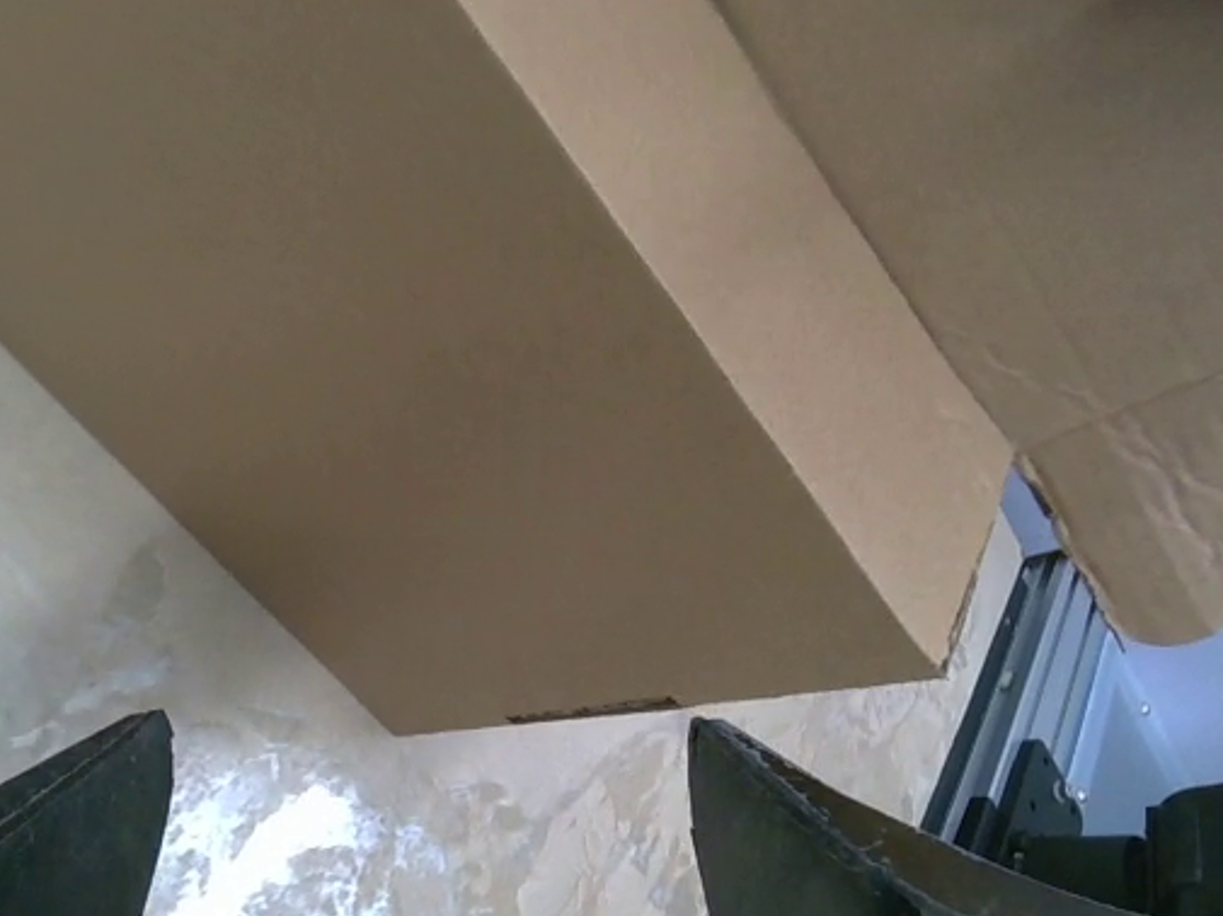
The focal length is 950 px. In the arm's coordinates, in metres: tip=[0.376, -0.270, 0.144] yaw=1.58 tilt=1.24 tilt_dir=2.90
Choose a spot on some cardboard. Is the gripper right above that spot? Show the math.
Cardboard: pixel (471, 306)
Going straight down, the gripper lands at: (140, 800)
Error right in the image ≈ 0.000 m
Error up in the image ≈ 0.071 m
Image right, in the arm's axes = (cos(yaw), sin(yaw)) = (cos(1.58), sin(1.58)) = (-0.009, 1.000)
Image up, in the arm's axes = (-sin(yaw), cos(yaw)) = (-1.000, -0.009)
Move = error right · image right + error up · image up = 0.000 · (-0.009, 1.000) + 0.071 · (-1.000, -0.009) = (-0.071, -0.001) m
Target = tip + move = (0.376, -0.270) + (-0.071, -0.001) = (0.305, -0.271) m
Length of the move = √((-0.071)² + (-0.001)²) = 0.071 m
Lined up (within 0.02 m)? 0.071 ≥ 0.02, so no
